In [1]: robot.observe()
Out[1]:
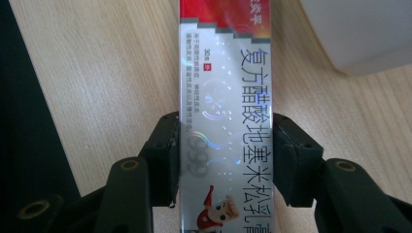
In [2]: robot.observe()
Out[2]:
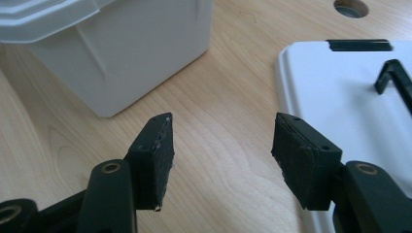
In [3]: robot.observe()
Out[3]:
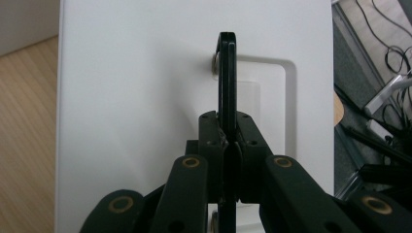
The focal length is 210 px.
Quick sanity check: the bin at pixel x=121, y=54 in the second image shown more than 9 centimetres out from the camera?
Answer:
Yes.
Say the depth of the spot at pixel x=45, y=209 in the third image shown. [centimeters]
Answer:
Close to 21.6 centimetres.
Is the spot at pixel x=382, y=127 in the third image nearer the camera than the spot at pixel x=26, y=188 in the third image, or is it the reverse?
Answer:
The spot at pixel x=26, y=188 in the third image, by the look of it.
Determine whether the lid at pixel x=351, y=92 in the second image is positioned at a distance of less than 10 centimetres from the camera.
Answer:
No.
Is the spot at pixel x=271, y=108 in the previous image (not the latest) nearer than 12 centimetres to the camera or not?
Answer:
No.
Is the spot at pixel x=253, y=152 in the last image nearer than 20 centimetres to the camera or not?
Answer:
Yes.
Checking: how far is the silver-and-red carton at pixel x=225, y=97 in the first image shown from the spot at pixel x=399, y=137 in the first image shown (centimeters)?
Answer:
Close to 10.0 centimetres.
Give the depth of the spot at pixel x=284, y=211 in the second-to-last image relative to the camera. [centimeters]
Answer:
Maybe 18.1 centimetres.
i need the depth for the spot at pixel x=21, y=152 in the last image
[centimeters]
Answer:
21.7 centimetres from the camera.
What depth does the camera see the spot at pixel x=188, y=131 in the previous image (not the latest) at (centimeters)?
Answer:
21.7 centimetres from the camera.
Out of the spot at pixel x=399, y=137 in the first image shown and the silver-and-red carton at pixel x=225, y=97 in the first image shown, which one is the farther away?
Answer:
The spot at pixel x=399, y=137 in the first image shown is the farther one.
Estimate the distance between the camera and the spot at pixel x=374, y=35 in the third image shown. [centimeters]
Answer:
That's 161.7 centimetres.
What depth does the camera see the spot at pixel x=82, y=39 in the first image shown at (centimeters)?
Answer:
About 11.9 centimetres from the camera.
